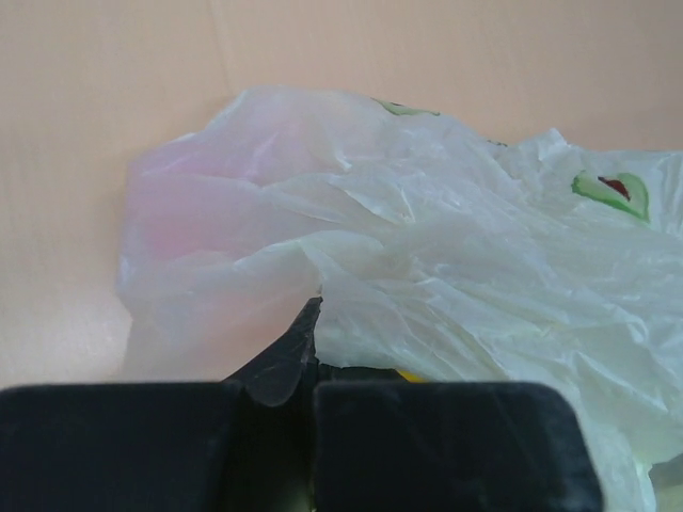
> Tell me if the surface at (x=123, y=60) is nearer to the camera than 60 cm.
yes
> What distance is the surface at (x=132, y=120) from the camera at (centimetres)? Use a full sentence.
The surface at (x=132, y=120) appears at a camera distance of 29.3 cm.
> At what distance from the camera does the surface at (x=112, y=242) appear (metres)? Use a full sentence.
In this image, the depth of the surface at (x=112, y=242) is roughly 0.279 m.
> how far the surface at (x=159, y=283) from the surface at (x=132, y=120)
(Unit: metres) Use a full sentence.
The estimated distance from the surface at (x=132, y=120) to the surface at (x=159, y=283) is 0.122 m.
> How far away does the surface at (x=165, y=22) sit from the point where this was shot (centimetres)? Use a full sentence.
Along the camera's viewing axis, the surface at (x=165, y=22) is 30.8 cm out.
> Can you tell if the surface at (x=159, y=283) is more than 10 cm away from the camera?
yes
